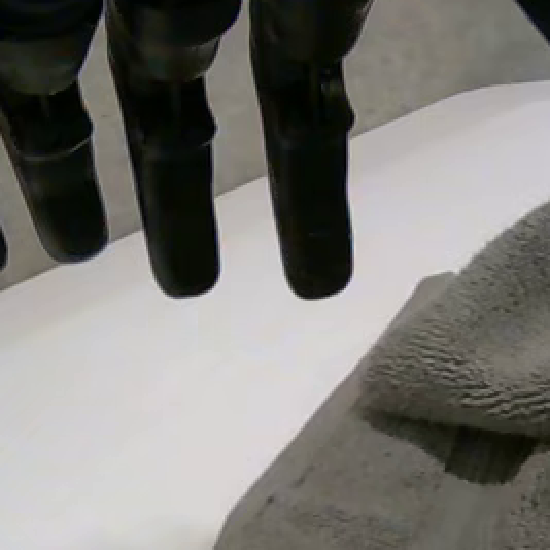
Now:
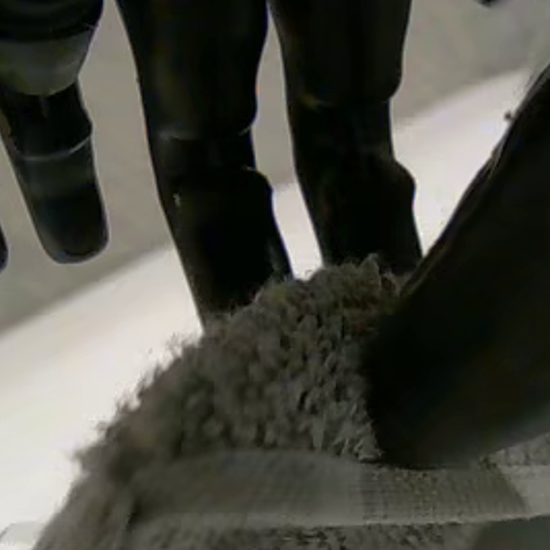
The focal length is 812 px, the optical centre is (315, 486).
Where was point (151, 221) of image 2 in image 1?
[127, 206]
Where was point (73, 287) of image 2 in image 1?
[42, 265]
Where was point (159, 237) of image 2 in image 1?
[133, 223]
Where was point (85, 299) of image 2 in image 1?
[54, 279]
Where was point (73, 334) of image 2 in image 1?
[38, 315]
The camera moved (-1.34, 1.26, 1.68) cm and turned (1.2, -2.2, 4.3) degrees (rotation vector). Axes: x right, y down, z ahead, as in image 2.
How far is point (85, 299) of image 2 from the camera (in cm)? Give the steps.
Same point in image 1: (54, 279)
Lens distortion: small
With the camera's turn undone = (54, 279) rotated by (-1.2, 2.2, -4.3) degrees = (75, 318)
Disparity in y = 318 - 299 = 19 px
Pixels from centre = 318 - 486 = -168 px
Depth = (focal length * move down - pixels from centre * move ahead) / disparity = (812 * 1.26 - (-168) * 1.68) / 19 = (1023.12 - (-282.24)) / 19 = 1305.36 / 19 = 68.7 cm
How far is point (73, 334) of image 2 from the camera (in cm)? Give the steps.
Same point in image 1: (38, 315)
Lens distortion: small
With the camera's turn undone = (38, 315) rotated by (-1.2, 2.2, -4.3) degrees = (62, 354)
Disparity in y = 354 - 334 = 20 px
Pixels from centre = 354 - 486 = -132 px
Depth = (focal length * move down - pixels from centre * move ahead) / disparity = (812 * 1.26 - (-132) * 1.68) / 20 = (1023.12 - (-221.76)) / 20 = 1244.88 / 20 = 62.2 cm
